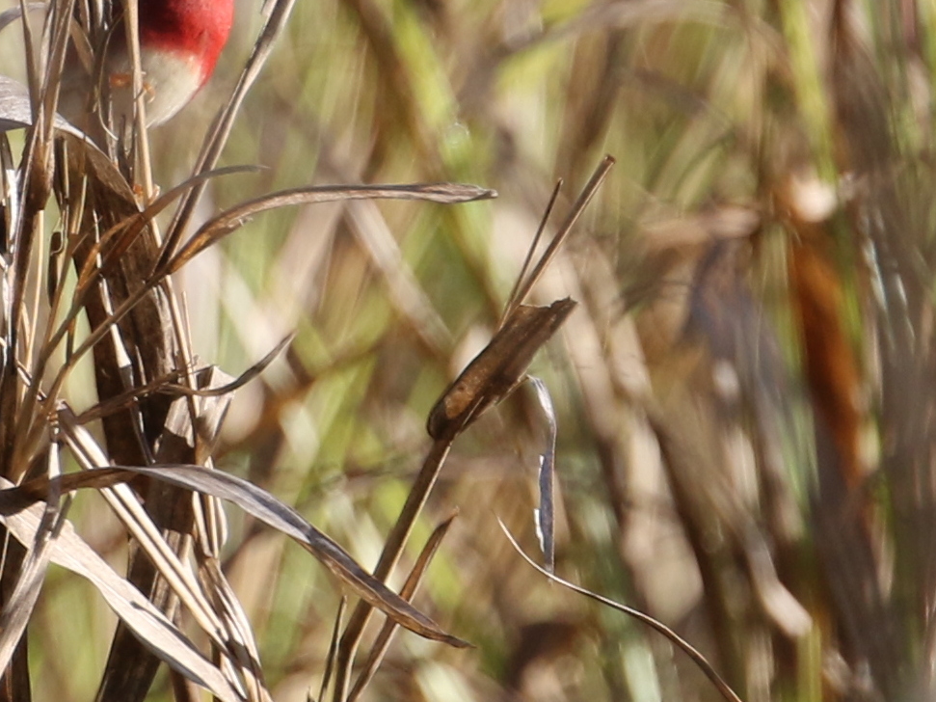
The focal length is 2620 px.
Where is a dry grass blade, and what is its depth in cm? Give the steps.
Position in the image: (257, 511)
Edge pixels: (2, 492), (467, 642)
Span in pixels = √((467 - 2)² + (642 - 492)²) = 489 px
True span ≈ 9.0 cm
Distance = focal length × true span / span in pixels = 2620 × 9.0 / 489 = 48.2 cm
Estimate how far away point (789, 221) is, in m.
0.696
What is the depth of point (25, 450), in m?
0.492
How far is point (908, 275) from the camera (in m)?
0.584
